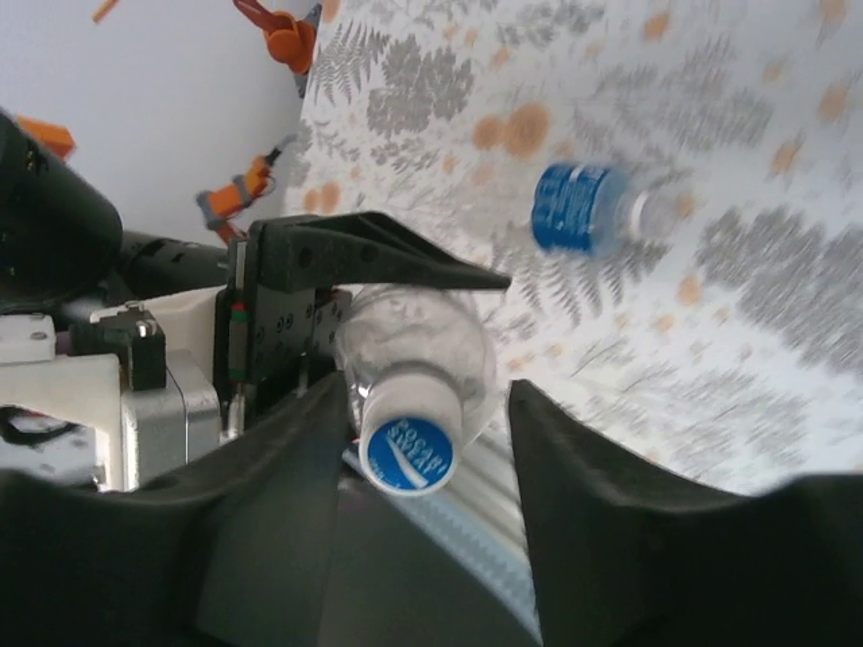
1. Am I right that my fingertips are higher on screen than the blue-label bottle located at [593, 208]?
No.
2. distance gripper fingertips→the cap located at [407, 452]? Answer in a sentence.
Right now, the cap located at [407, 452] is 1.9 cm from the gripper tips.
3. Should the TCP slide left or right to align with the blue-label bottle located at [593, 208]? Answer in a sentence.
To reach the blue-label bottle located at [593, 208], the hand has to go right.
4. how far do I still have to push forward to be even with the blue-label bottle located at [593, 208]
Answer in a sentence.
Looking down the gripper's axis, the fingertips are behind the blue-label bottle located at [593, 208] by 19.7 cm.
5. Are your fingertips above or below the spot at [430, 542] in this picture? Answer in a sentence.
In the picture, the fingertips are above the spot at [430, 542].
